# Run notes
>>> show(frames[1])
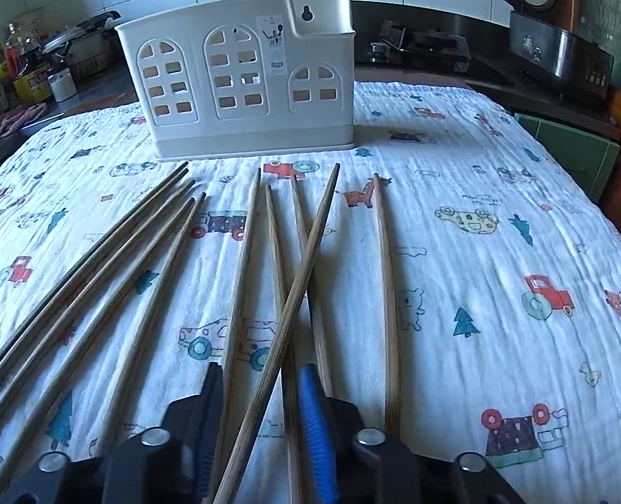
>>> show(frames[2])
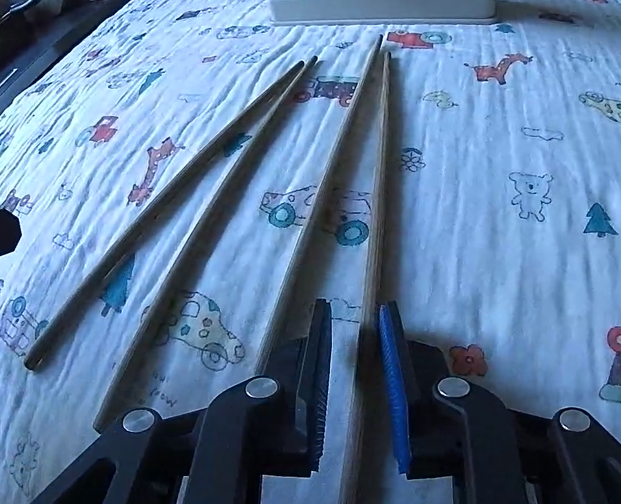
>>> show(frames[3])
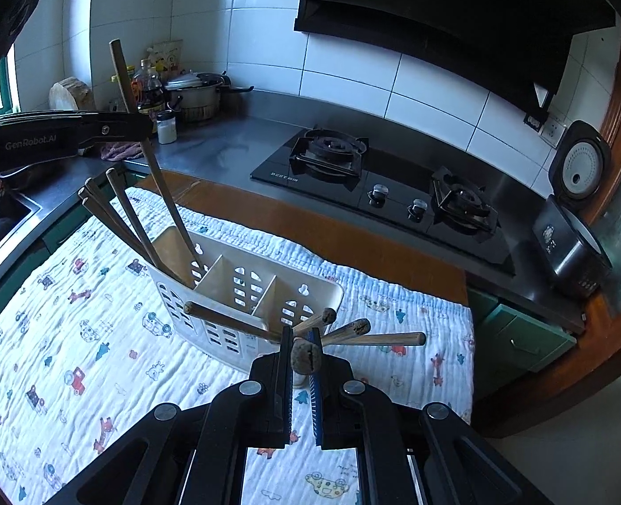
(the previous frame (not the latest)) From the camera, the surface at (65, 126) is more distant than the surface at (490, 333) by 6.3 inches.
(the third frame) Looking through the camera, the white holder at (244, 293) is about 11.9 inches away.
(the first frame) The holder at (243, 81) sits 10.0 inches from the camera.
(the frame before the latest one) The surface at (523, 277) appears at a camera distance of 5.2 inches.
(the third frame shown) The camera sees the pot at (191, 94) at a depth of 31.5 inches.
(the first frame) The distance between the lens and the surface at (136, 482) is 2.0 inches.
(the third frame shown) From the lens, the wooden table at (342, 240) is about 20.6 inches away.
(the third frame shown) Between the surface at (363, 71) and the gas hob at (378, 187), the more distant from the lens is the surface at (363, 71).
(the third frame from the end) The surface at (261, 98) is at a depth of 10.4 inches.
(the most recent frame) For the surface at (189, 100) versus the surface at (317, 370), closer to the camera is the surface at (317, 370).
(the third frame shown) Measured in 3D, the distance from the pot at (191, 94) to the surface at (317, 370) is 40.7 inches.
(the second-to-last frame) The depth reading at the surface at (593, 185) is 5.7 inches.
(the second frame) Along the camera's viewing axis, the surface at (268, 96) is 8.9 inches out.
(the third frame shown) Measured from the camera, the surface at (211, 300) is 8.4 inches away.
